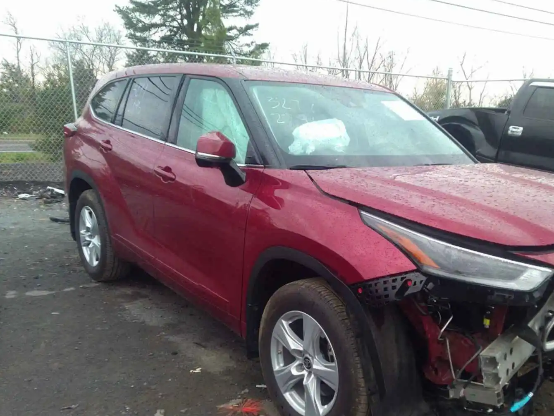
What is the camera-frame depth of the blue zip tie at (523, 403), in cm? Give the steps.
Edges: (510, 412), (533, 392)
Actual span parallel to the image plane ≈ 13.0 cm
Span in pixels = √((533 − 510)² + (412 − 392)²) = 30 px
Focal length ≈ 540 px
Depth = focal length × actual span / span in pixels = 540 × 13.0 / 30 = 234.0 cm
